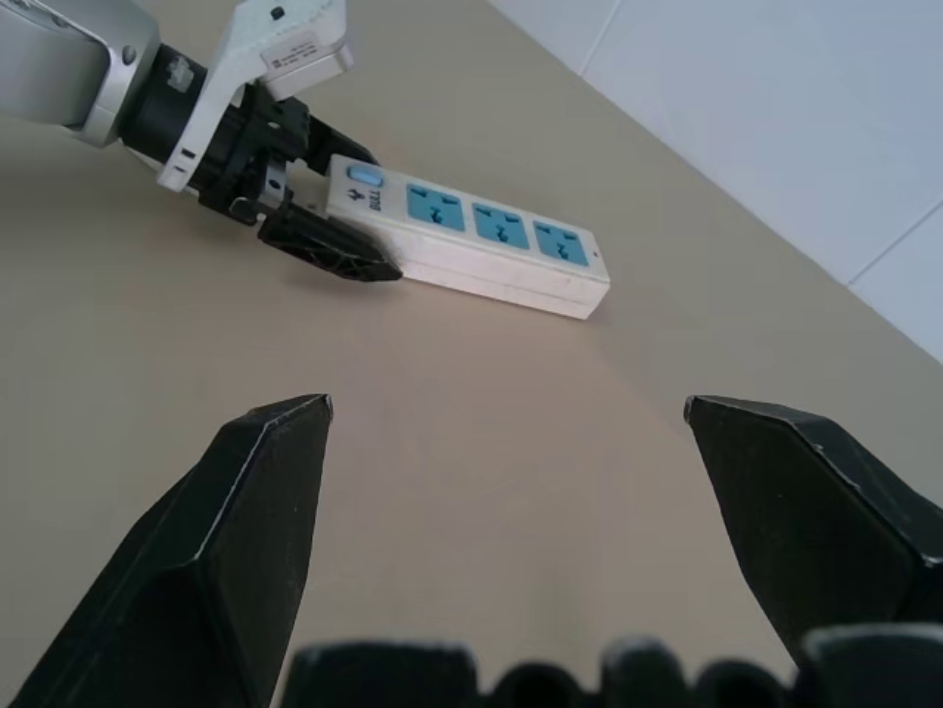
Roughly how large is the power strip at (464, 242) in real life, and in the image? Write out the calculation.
True span ≈ 17.9 cm
Opposite edges: (327, 202), (608, 285)
Span in the image = √((608 - 327)² + (285 - 202)²) = 293 px
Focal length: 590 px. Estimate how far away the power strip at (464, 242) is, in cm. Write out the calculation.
Distance = focal length × true span / span in the image = 590 × 17.9 / 293 = 36.0 cm
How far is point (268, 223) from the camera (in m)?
0.290
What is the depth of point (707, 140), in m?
0.668
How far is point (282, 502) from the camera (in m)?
0.078
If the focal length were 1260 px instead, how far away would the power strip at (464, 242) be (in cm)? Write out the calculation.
Distance = focal length × true span / span in the image = 1260 × 17.9 / 293 = 77.0 cm
